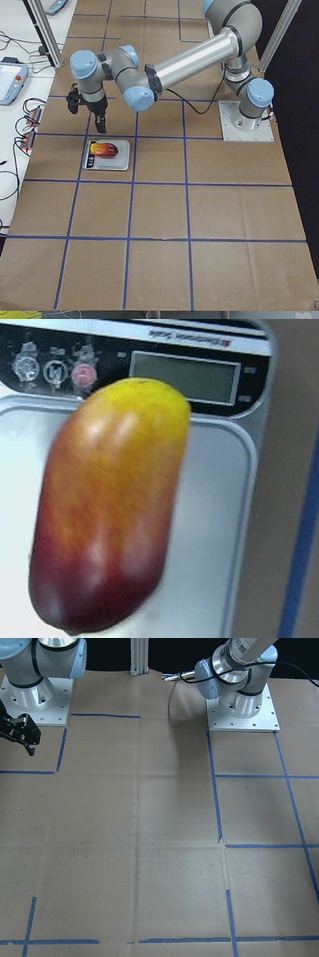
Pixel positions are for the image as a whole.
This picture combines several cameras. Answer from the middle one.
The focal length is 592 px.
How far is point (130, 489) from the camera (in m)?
0.251
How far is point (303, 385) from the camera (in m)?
0.320
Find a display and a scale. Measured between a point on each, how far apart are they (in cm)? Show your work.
Display: pixel (184, 377), depth ≈ 29.8 cm
Scale: pixel (214, 553), depth ≈ 30.7 cm
Offset in the image plane ≈ 9.1 cm
Depth offset = 30.7 - 29.8 = 0.9 cm
Total distance = sqrt(offset in the image plane^2 + depth offset^2) = sqrt(9.1^2 + 0.9^2) = 9.1 cm
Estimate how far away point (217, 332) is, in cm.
29.5
